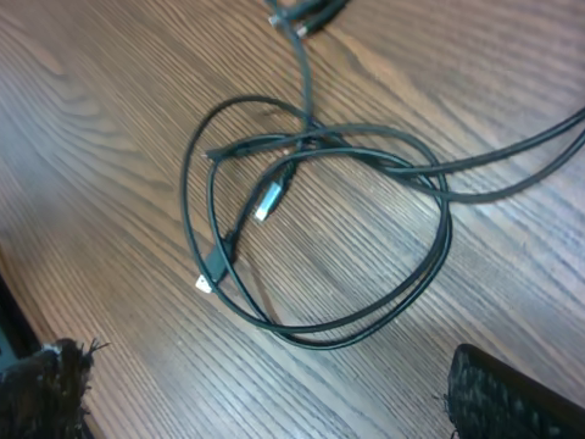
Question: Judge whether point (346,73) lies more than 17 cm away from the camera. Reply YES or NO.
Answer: YES

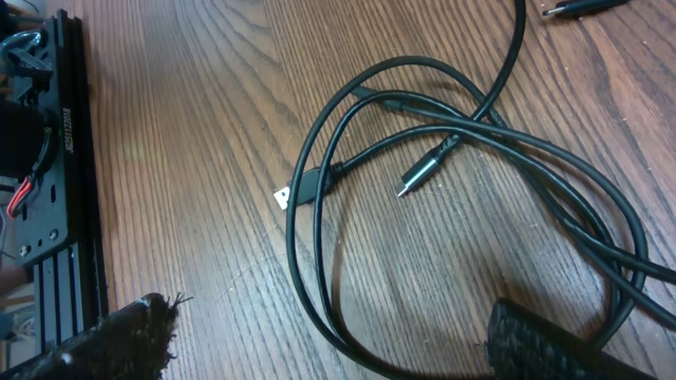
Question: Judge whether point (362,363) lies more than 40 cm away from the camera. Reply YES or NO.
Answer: NO

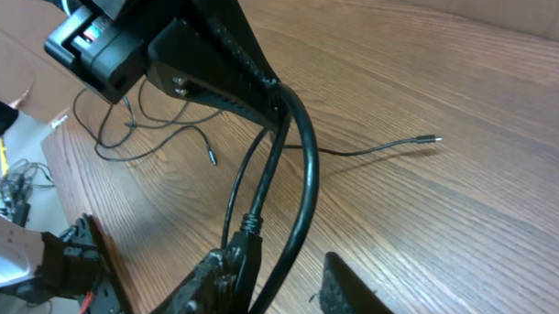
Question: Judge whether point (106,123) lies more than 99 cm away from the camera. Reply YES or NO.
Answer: NO

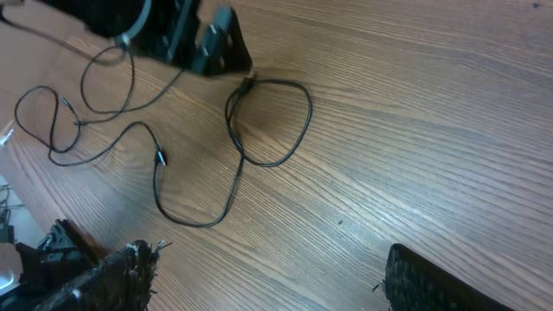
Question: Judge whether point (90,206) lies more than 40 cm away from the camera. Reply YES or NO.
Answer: YES

